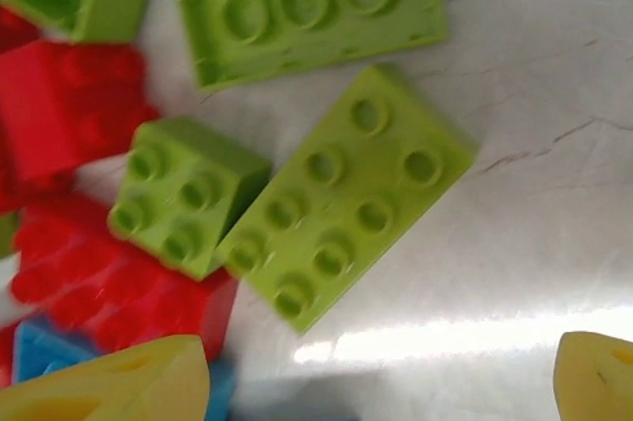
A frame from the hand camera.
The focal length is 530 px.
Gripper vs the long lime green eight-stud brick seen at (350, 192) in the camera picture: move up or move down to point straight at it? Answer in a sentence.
In this camera frame, the fingers aim at the long lime green eight-stud brick seen at (350, 192) once they move up.
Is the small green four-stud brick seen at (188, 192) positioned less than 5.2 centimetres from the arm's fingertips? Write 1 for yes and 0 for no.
0
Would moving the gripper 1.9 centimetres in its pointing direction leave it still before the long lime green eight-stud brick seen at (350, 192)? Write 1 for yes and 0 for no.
1
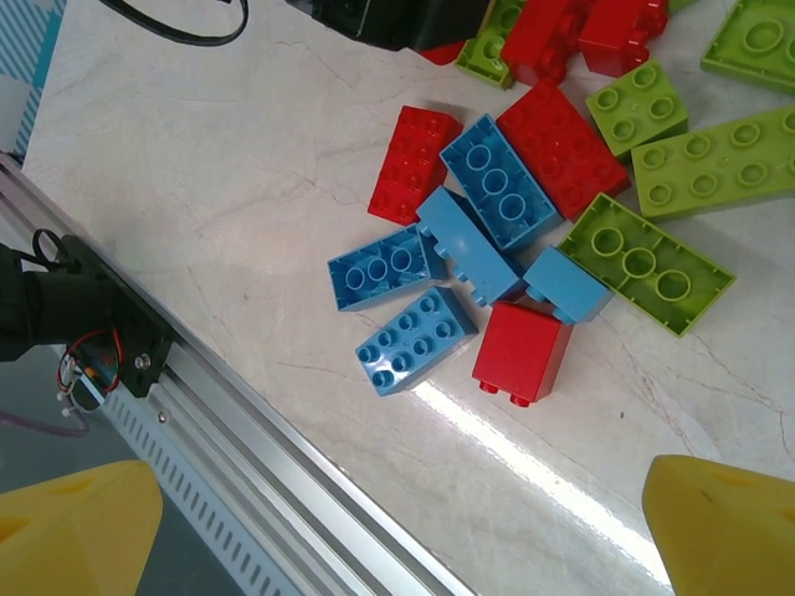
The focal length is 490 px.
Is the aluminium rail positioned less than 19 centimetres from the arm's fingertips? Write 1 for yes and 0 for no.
0
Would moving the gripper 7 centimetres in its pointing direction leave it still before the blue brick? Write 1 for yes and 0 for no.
1
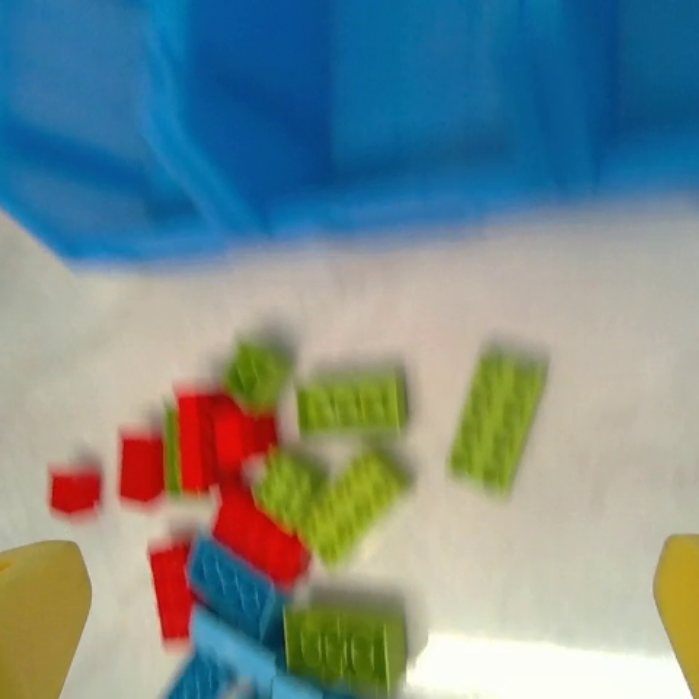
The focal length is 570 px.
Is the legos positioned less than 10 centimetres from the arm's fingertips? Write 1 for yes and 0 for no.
0
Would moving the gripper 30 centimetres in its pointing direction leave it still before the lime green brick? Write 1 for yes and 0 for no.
0
